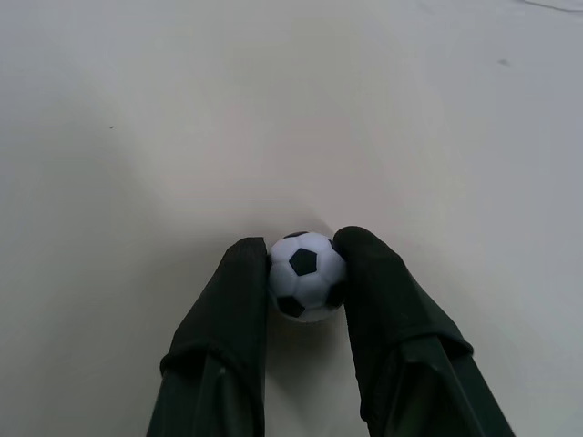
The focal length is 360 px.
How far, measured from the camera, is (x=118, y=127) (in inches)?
4.80

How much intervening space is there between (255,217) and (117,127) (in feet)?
0.192

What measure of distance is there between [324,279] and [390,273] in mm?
18

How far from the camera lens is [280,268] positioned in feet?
0.278

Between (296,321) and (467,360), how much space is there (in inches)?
1.73

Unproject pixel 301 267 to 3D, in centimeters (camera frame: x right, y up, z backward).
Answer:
(0.4, -1.1, -8.3)

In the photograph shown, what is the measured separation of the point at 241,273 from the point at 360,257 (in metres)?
0.026

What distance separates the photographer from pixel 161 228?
106mm

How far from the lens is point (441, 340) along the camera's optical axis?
61 millimetres

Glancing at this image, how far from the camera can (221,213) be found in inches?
4.34

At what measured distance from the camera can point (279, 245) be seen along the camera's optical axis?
0.294 ft

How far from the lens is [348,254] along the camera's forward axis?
0.269ft

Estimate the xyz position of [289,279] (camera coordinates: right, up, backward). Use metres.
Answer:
(0.001, -0.014, -0.083)

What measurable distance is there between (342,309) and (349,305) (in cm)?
1.5

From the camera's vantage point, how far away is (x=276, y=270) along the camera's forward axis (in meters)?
0.085

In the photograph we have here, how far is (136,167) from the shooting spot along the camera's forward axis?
0.115 meters

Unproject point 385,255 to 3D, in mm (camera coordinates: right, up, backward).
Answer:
(21, -8, -76)
